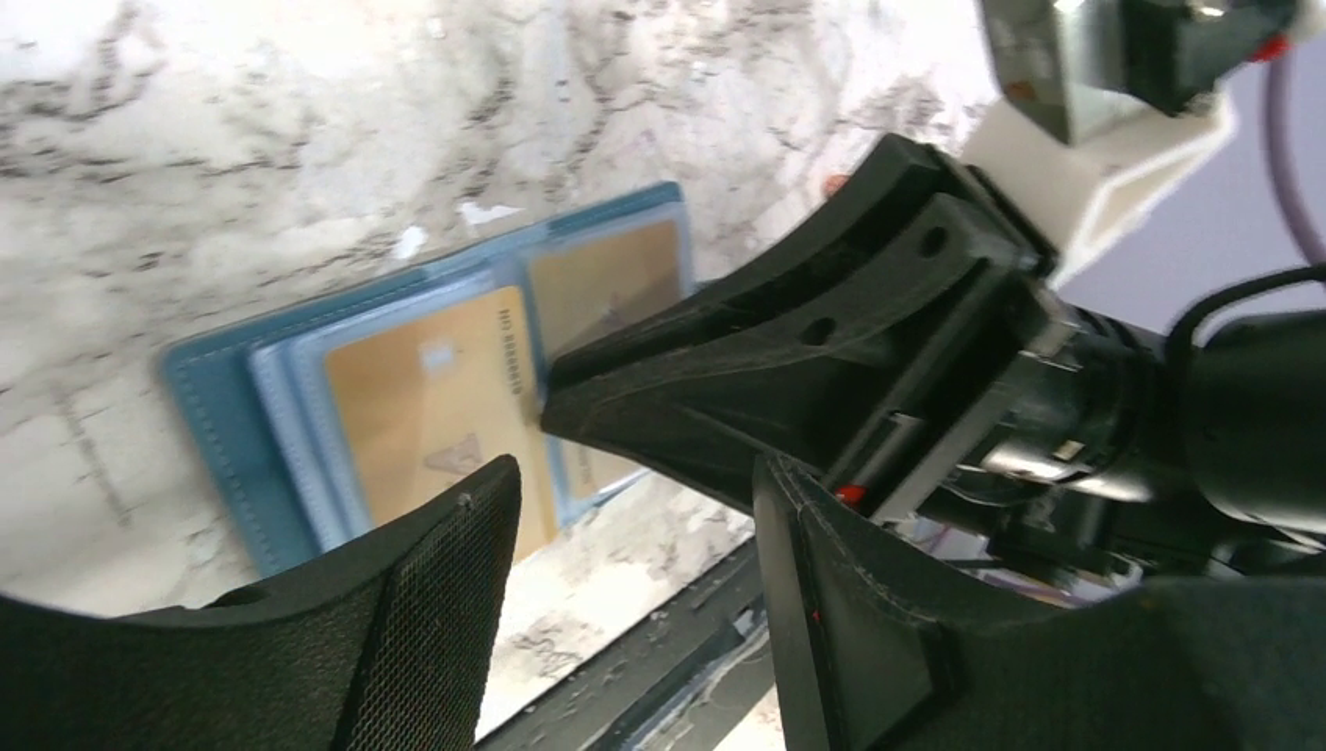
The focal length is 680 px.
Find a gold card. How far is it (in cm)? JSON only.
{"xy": [435, 391], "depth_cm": 17.2}
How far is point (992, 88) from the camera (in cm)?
45.1
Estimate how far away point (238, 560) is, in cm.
15.3
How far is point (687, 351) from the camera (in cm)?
18.1
